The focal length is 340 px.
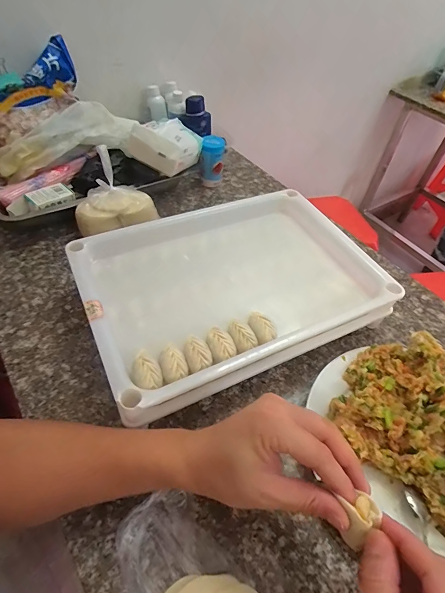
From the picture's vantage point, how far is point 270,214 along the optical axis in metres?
0.561

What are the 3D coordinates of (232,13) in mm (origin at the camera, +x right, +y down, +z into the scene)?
(26, -756, 915)

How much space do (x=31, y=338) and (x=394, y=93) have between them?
1.420 metres

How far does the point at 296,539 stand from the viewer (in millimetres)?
331

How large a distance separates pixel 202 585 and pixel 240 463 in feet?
0.411

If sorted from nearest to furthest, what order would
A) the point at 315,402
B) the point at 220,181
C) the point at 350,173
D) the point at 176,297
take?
the point at 315,402
the point at 176,297
the point at 220,181
the point at 350,173

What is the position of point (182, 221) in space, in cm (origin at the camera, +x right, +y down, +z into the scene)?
(-6.0, -11.4, 51.6)

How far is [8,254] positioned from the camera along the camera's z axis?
54.9 centimetres

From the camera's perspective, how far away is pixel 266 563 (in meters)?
0.317

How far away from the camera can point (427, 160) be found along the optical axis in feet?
5.497

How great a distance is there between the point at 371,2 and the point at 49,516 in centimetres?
145.5

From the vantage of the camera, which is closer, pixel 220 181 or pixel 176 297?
pixel 176 297

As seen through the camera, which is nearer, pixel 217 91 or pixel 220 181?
pixel 220 181

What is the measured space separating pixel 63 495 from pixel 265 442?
0.184 metres

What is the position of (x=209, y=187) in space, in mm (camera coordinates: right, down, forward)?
(-26, -228, 714)

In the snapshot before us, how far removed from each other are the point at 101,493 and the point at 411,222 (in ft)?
6.832

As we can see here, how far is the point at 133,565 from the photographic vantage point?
29.5cm

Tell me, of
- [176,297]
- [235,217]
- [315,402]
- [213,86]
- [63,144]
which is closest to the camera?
[315,402]

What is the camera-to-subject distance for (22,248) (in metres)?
0.559

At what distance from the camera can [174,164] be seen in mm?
584

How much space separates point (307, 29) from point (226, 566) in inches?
52.58

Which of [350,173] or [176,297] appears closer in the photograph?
[176,297]

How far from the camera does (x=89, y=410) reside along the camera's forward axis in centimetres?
39.7
